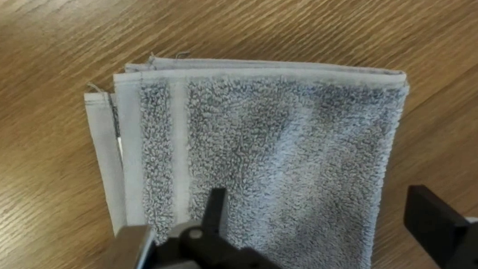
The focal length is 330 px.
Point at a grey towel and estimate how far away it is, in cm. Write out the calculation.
Location: (262, 149)
Opposite edges: (121, 151), (384, 175)
Apparent span = sqrt((384 - 121)^2 + (175 - 151)^2) = 264 px
Physical span: about 16.0 cm
Distance = focal length * physical span / apparent span = 330 * 16.0 / 264 = 20.0 cm
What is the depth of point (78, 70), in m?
0.191
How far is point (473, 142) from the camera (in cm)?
24.5
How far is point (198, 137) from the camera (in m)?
0.197
